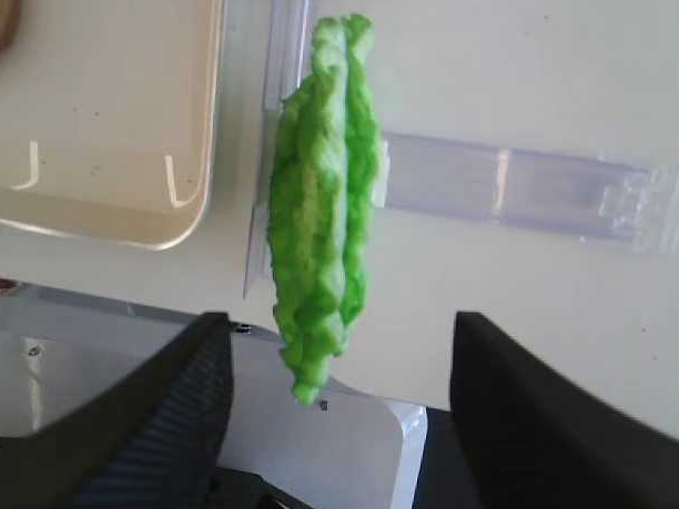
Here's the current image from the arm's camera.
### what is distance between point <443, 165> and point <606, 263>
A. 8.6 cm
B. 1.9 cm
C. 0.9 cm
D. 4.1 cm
A

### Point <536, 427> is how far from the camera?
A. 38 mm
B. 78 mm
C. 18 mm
B

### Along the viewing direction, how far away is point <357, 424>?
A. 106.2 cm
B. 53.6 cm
B

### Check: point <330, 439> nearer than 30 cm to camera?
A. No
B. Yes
A

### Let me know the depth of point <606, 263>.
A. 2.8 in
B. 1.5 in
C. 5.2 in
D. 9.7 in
D

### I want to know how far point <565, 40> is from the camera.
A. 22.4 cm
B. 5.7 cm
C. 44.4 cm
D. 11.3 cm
A

